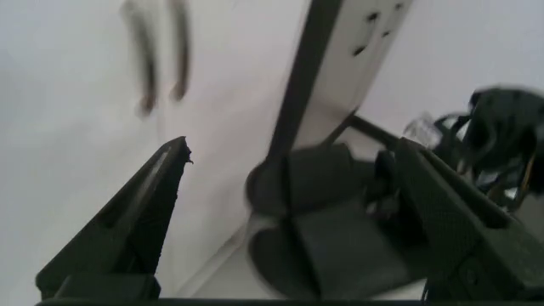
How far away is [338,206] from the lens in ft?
1.060

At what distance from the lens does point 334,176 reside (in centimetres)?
32.4

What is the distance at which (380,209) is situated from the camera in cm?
31.5
